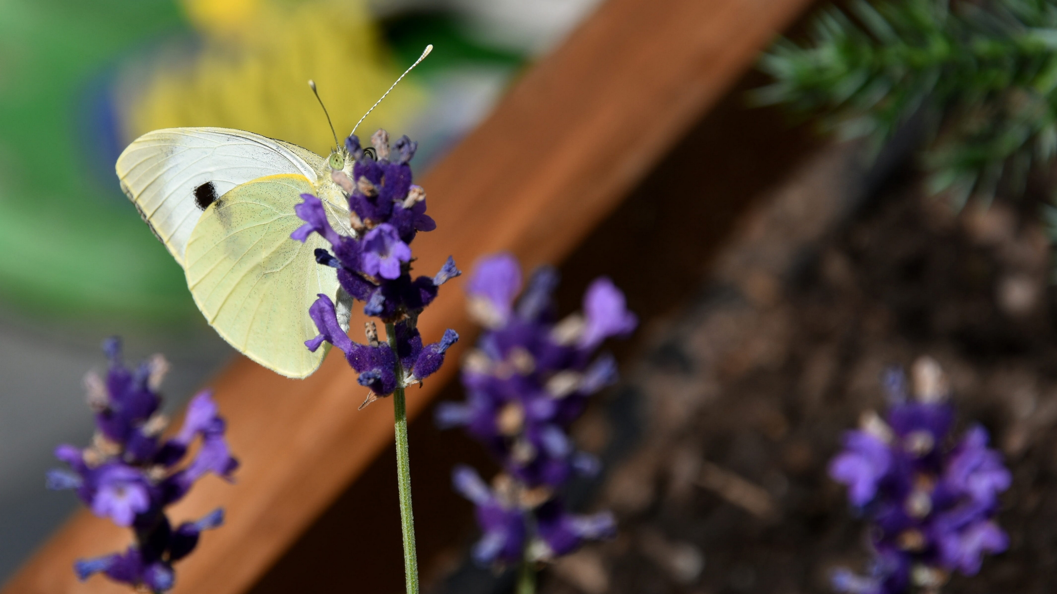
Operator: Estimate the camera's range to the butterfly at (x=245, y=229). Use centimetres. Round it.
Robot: 17
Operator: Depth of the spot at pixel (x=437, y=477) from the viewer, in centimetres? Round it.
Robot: 22
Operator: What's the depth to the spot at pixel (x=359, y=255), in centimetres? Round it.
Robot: 12
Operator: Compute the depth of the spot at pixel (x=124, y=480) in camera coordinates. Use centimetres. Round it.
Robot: 13
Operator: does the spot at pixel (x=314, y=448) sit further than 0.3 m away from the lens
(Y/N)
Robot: N
